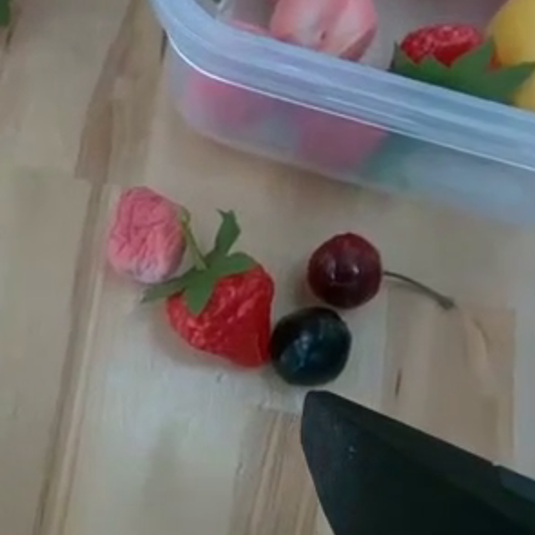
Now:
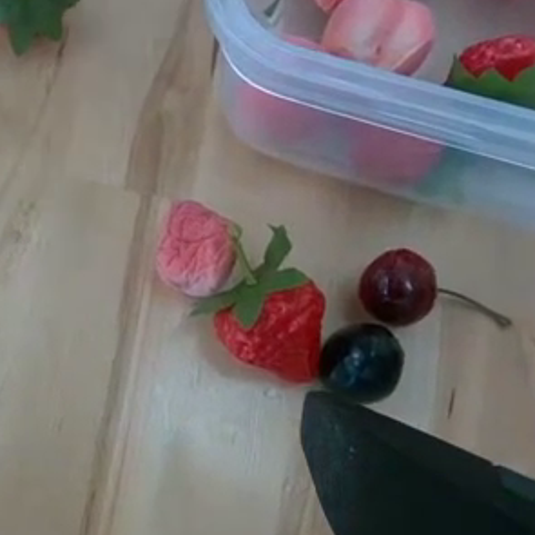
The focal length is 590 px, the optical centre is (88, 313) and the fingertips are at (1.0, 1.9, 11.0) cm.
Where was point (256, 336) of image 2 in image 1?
[207, 321]
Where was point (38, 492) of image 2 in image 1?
out of view
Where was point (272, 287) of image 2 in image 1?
[222, 272]
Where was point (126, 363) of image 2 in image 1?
[78, 352]
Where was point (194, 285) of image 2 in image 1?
[146, 272]
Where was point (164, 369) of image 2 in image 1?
[117, 356]
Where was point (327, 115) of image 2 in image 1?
[273, 100]
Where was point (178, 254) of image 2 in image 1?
[129, 241]
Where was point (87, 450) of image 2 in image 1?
[41, 440]
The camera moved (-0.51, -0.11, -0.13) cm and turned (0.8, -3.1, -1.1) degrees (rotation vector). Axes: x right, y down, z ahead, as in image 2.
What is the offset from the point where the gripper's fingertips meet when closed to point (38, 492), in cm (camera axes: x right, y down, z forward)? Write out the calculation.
In image 1: out of view, so can't triangulate
Estimated depth ≈ 17.7 cm
Right of the camera = (x − centre x) × depth / focal length = (38 − 88) × 17.7 / 590 = -1.5 cm
Down from the camera = (y − centre y) × depth / focal length = (492 − 313) × 17.7 / 590 = 5.4 cm
Offset = (right, down, depth) − fingertips = (-1.5, 5.4, 17.7) − (1.0, 1.9, 11.0) = (-2.5, 3.5, 6.7) cm
Between the fingers? no
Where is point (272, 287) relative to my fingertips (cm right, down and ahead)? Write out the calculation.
In image 1: (222, 272)
Lens distortion: small, but there's too little parallax to triangulate reliably
Estimated depth ≈ 16.8 cm
Right of the camera = (x − centre x) × depth / focal length = (272 − 88) × 16.8 / 590 = 5.2 cm
Down from the camera = (y − centre y) × depth / focal length = (287 − 313) × 16.8 / 590 = -0.7 cm
Offset = (right, down, depth) − fingertips = (5.2, -0.7, 16.8) − (1.0, 1.9, 11.0) = (4.2, -2.6, 5.8) cm
Between the fingers? no
